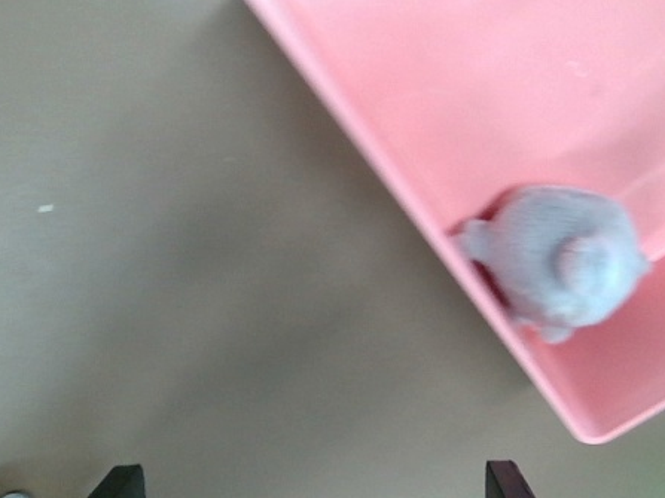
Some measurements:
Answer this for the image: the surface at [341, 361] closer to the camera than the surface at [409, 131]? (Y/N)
N.
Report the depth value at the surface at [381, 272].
377 mm.
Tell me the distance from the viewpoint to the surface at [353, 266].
374 mm.
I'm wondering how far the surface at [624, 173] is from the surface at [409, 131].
143 mm.
